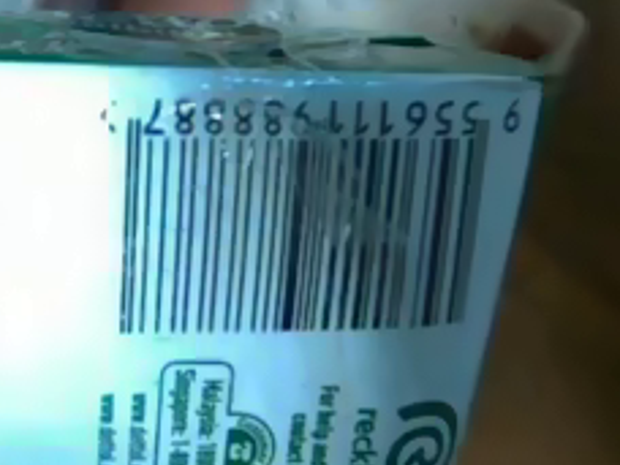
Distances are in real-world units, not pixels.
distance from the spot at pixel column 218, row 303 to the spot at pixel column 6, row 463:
2 centimetres
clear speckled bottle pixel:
Not in this picture
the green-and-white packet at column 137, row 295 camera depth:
6 centimetres
